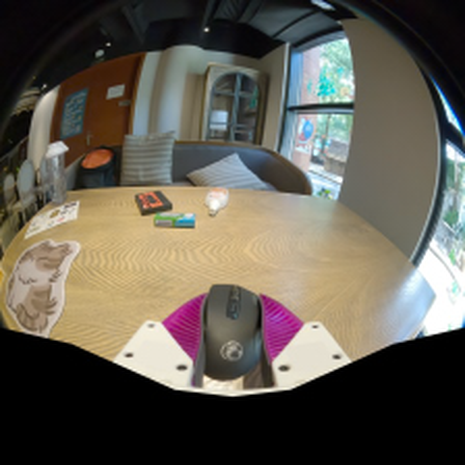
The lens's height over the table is 18.3 cm.
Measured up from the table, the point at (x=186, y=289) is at 0.0 cm.
